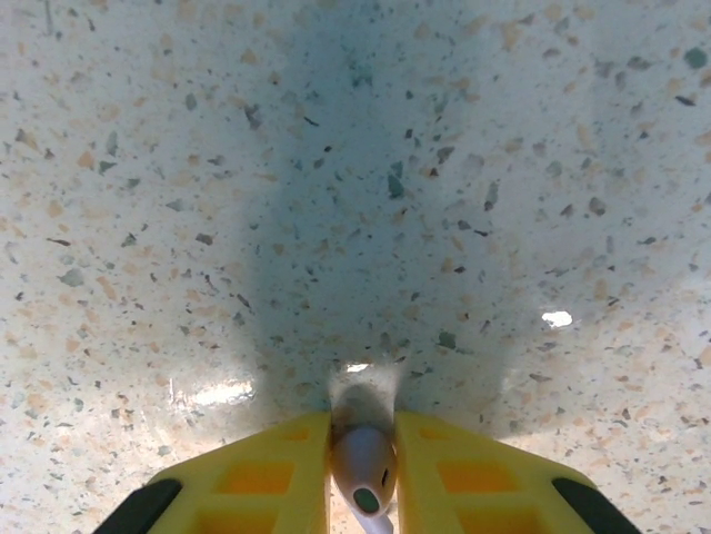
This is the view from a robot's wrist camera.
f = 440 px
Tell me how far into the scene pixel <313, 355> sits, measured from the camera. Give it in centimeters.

approx. 8.6 centimeters

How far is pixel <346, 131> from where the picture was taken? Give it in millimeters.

approx. 69 millimeters

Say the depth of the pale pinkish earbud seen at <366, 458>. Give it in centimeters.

approx. 8.5 centimeters

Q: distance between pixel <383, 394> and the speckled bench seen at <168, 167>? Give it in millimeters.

approx. 59 millimeters

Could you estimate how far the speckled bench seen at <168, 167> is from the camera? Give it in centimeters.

approx. 7.2 centimeters

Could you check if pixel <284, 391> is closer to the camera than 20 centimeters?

yes

